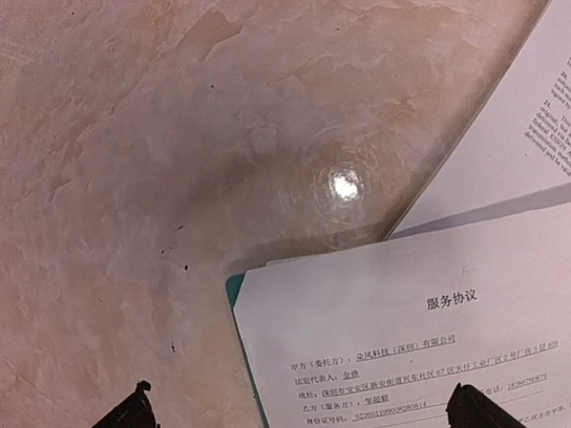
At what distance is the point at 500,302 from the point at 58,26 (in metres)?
0.356

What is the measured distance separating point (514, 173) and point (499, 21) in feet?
0.282

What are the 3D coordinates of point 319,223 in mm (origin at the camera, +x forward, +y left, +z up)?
(184, -17, -5)

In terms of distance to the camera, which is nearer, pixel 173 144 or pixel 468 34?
pixel 468 34

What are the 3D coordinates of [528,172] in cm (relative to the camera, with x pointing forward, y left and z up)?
(15.4, -11.9, 2.2)

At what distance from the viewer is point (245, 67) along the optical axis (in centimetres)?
19.4

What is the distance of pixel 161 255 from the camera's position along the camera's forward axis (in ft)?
0.679

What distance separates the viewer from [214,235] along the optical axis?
0.198 metres

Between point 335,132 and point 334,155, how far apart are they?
1.2cm

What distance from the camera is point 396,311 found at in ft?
0.555

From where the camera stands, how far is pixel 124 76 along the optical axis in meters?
0.215

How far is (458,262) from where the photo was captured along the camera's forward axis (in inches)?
6.35

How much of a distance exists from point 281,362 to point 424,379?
7.4 cm

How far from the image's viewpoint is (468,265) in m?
0.160

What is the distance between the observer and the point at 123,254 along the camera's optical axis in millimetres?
214

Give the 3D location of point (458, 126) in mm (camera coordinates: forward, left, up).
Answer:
(167, -85, 44)

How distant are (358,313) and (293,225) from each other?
0.055 m

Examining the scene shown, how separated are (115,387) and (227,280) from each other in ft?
0.410

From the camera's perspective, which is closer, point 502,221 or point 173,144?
point 502,221

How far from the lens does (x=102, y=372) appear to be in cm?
22.1

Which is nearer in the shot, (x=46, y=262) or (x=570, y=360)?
(x=570, y=360)
